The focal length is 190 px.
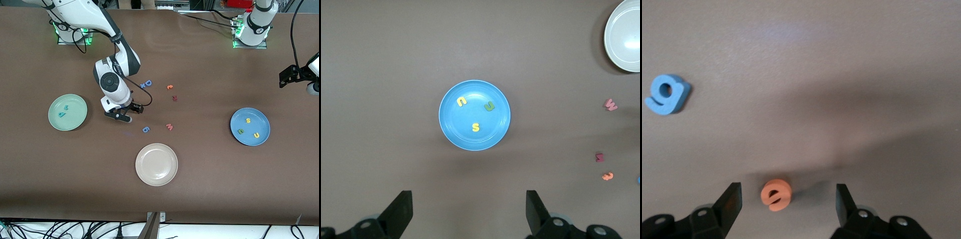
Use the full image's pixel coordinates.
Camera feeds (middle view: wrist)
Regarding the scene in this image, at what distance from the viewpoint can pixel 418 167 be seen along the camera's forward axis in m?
0.577

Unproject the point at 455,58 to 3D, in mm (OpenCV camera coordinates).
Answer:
(-72, -174, 530)

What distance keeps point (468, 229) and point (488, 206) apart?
99 millimetres

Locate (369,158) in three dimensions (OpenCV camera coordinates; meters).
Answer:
(-0.333, 0.110, 0.570)

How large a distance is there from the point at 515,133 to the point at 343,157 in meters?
0.512

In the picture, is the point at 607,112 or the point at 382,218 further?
the point at 607,112

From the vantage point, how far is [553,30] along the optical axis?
524mm

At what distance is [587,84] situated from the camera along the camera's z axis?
1.802 ft

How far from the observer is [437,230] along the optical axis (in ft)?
2.004

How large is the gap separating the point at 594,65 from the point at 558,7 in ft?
0.616

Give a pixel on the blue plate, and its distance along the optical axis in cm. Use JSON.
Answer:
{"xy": [471, 138], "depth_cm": 55.7}

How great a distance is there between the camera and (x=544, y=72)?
0.541m

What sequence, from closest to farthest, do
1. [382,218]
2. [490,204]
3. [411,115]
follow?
[382,218]
[411,115]
[490,204]

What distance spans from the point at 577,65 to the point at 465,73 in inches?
12.50

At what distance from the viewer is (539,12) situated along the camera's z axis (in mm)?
516

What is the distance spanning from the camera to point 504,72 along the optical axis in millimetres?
539

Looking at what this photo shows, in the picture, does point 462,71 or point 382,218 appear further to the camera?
point 462,71

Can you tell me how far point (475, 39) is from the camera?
1.718 ft
